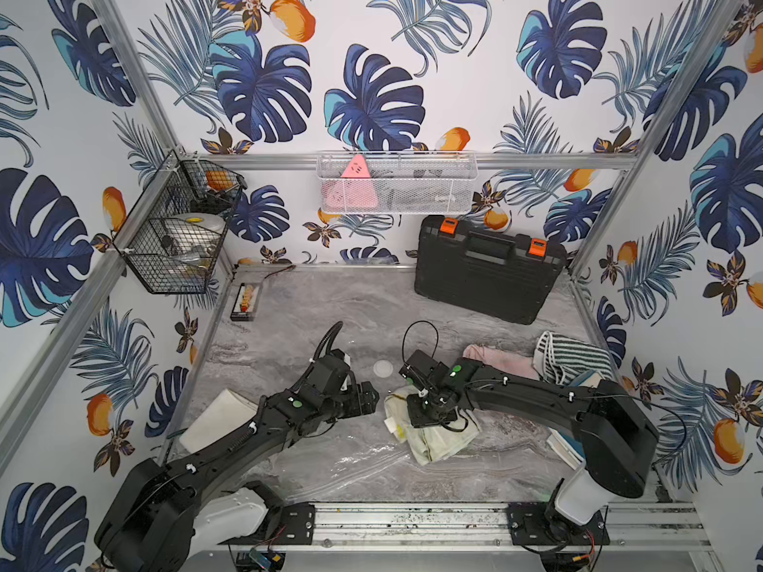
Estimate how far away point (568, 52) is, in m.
0.764
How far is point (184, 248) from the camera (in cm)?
85.4
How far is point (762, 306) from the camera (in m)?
0.638
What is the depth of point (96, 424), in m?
0.689
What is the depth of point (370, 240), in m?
1.198
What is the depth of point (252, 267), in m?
1.271
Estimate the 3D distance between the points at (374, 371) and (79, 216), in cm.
70.0
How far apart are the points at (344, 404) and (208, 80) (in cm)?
77.8
